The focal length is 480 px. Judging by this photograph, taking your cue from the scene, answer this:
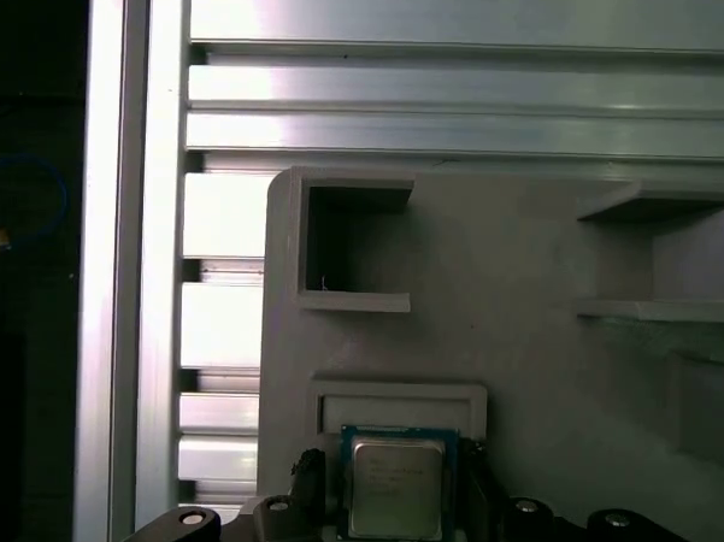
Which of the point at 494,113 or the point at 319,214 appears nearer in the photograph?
the point at 319,214

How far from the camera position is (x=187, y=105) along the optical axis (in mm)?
179

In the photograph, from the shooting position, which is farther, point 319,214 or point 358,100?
point 358,100

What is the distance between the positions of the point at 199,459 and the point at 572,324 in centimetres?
14.2

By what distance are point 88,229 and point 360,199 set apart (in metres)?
0.10

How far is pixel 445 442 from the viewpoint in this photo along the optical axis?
15.0cm

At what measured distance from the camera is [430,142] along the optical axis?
17.6cm

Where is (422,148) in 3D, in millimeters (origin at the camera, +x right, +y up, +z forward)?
(22, 45, 176)

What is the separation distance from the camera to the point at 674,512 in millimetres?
162

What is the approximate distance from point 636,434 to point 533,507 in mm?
74

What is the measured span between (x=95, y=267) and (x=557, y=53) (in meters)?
0.19

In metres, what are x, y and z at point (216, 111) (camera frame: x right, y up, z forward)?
(-0.054, 0.059, 0.178)

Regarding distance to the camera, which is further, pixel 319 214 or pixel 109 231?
pixel 109 231

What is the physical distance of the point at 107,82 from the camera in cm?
17.7

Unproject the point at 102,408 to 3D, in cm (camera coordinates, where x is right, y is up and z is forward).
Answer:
(-9.5, -5.0, 17.2)

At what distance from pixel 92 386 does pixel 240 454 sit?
2.35 inches

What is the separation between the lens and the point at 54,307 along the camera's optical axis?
1039 mm

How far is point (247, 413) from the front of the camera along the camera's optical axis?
173mm

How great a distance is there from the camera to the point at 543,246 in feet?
0.55

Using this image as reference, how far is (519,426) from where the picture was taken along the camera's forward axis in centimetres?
16.4

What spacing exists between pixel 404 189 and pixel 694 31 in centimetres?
13.6
